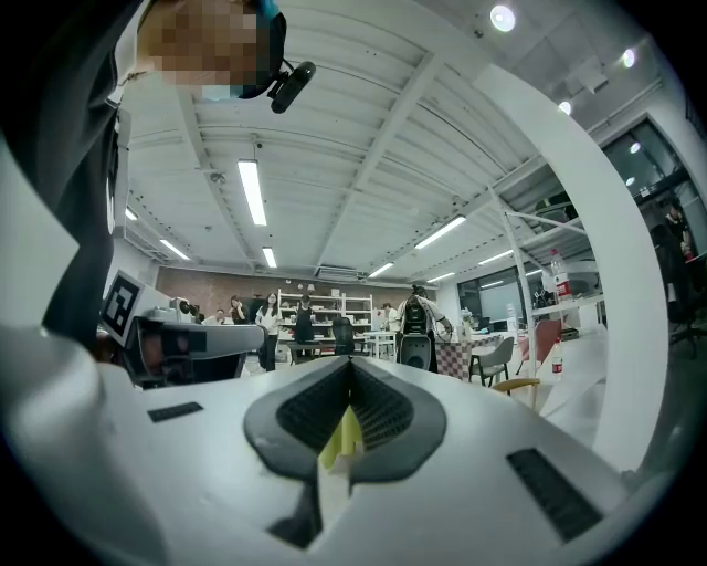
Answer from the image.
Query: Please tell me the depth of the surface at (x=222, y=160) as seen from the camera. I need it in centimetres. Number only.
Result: 157.2
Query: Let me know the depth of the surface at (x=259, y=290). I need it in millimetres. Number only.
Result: 4838
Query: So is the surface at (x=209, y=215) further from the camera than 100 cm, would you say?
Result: yes
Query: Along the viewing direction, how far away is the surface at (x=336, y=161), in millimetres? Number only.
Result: 1851
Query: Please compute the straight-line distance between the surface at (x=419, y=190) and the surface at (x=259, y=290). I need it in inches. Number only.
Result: 197.4
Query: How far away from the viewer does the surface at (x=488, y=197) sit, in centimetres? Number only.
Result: 203.3
